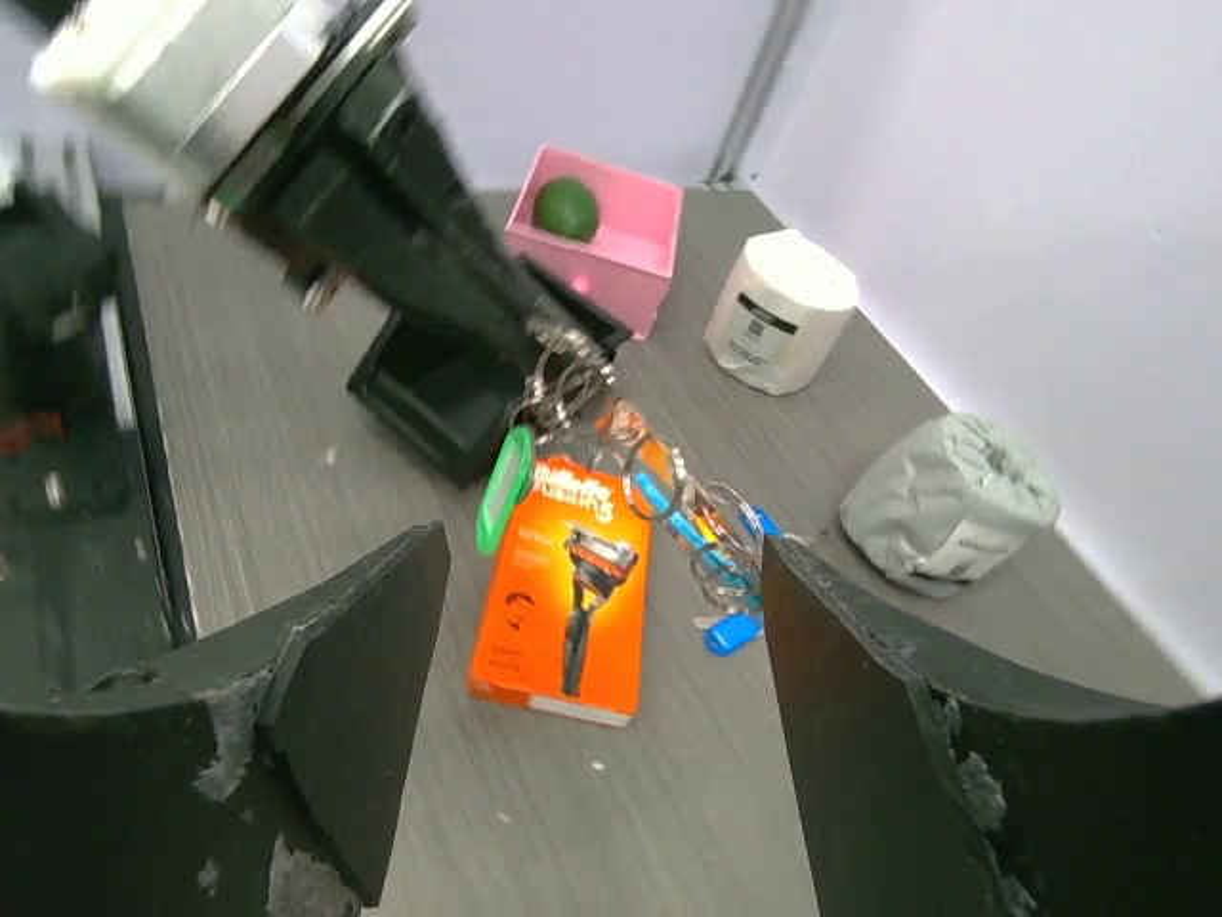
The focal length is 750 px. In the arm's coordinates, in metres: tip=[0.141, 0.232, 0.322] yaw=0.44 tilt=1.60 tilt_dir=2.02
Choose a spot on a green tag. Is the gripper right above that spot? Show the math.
Green tag: pixel (506, 491)
Going straight down, the gripper lands at: (440, 892)
Gap right in the picture: about -0.013 m (as if seen from straight overhead; perspective puts the point's pixel right of the landing spot)
Gap up in the picture: about 0.073 m
Picture right, in the arm's axes = (cos(yaw), sin(yaw)) = (cos(0.44), sin(0.44)) = (0.905, 0.426)
Picture up, in the arm's axes = (-sin(yaw), cos(yaw)) = (-0.426, 0.905)
Move = gap right * picture right + gap up * picture up = -0.013 * (0.905, 0.426) + 0.073 * (-0.426, 0.905) = (-0.043, 0.061) m
Target = tip + move = (0.141, 0.232) + (-0.043, 0.061) = (0.098, 0.293) m
Distance to move = sqrt((-0.043)^2 + 0.061^2) = 0.075 m
Lined up (within 0.02 m)? 0.075 >= 0.02, so no
